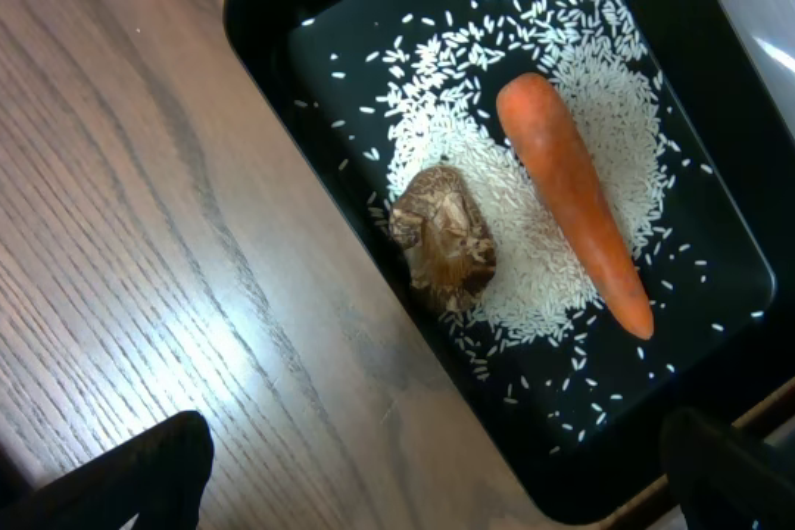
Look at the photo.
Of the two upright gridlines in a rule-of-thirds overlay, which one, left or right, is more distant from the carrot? left
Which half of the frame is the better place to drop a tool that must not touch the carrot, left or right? left
